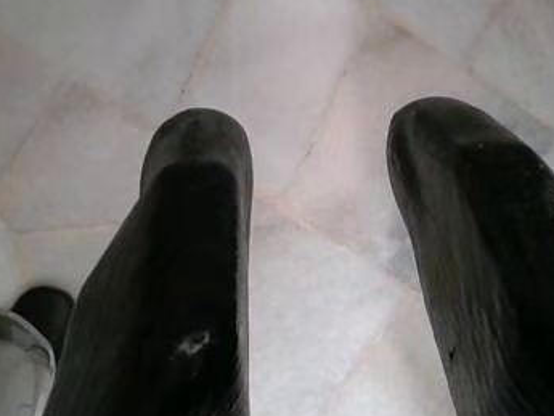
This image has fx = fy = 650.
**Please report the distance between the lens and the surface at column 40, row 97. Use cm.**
I'd estimate 62.3cm.

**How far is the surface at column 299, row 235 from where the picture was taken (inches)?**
26.6in.

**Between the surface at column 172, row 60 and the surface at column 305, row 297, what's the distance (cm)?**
About 28.0cm apart.

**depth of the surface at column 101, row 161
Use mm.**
I'd say 633mm.

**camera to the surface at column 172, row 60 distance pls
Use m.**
Somewhere near 0.654m.

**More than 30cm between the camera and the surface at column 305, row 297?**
Yep

